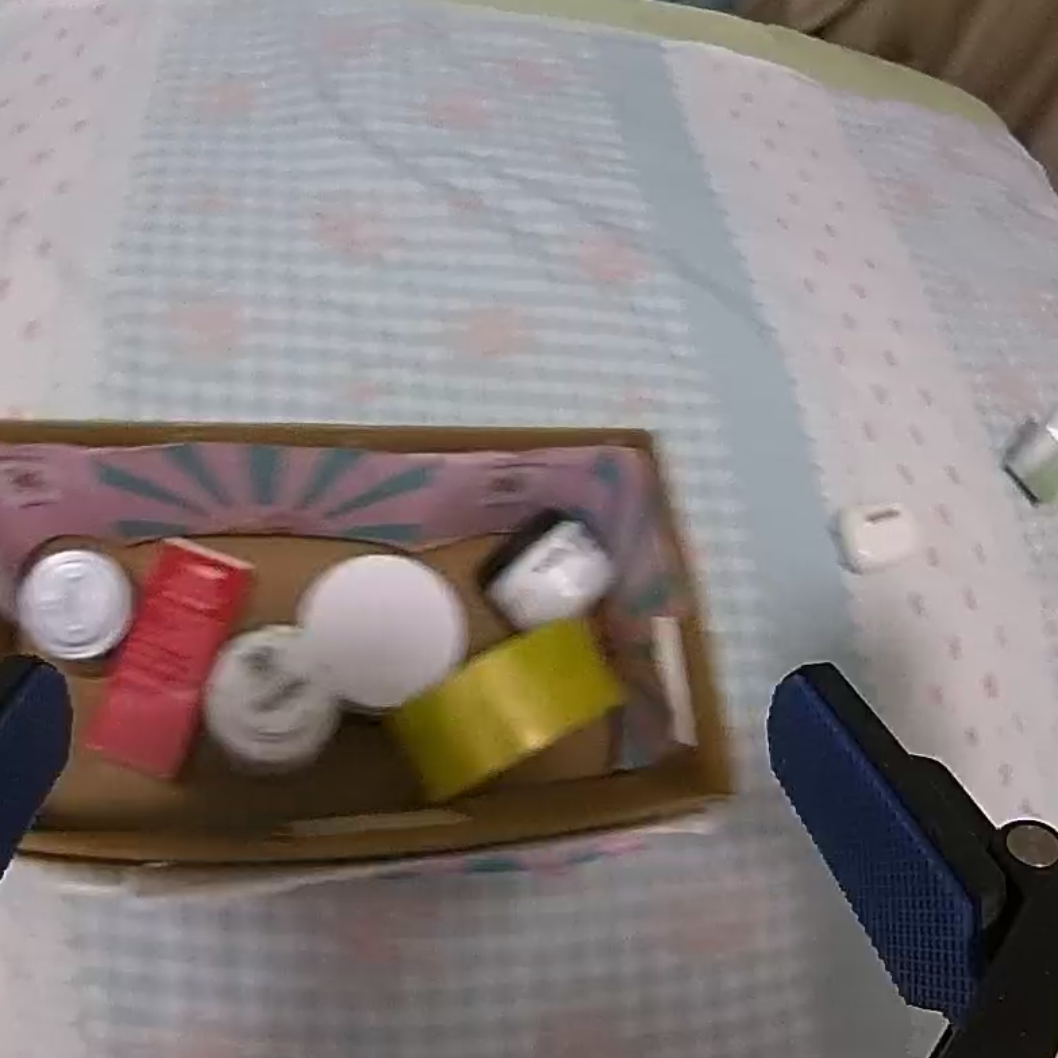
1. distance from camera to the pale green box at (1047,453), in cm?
Measured from the camera, the pale green box at (1047,453) is 44.8 centimeters away.
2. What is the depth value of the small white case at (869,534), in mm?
From the viewpoint of this photo, the small white case at (869,534) is 432 millimeters away.
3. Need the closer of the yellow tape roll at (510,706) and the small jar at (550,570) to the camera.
Checking the yellow tape roll at (510,706) against the small jar at (550,570), the one with less depth is the yellow tape roll.
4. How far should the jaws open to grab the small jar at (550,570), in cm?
Edge to edge, the small jar at (550,570) spans 5.6 centimeters.
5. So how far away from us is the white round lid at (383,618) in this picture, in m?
The camera is separated from the white round lid at (383,618) by 0.331 meters.
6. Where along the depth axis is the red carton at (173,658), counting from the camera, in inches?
Measured from the camera, the red carton at (173,658) is 12.9 inches away.
